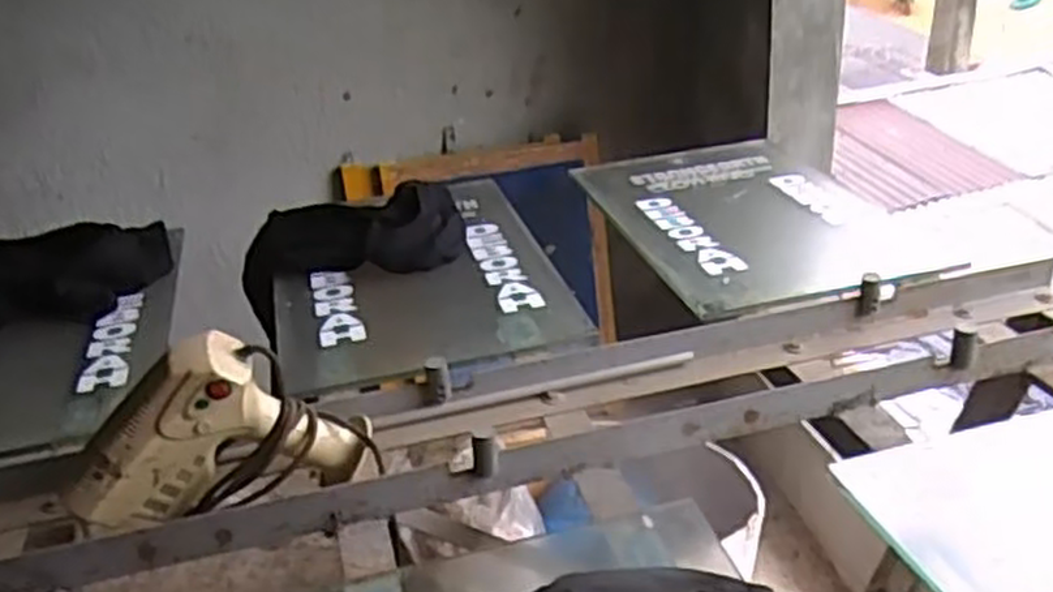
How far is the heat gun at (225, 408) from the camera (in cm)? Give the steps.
Edge pixels: (63, 497), (372, 428)
True size ≈ 31.8 cm
Size in pixels = √((372 − 63)² + (497 − 428)²) = 317 px
Focal length ≈ 940 px
Distance = focal length × true size ÷ size in pixels = 940 × 31.8 ÷ 317 = 94.3 cm
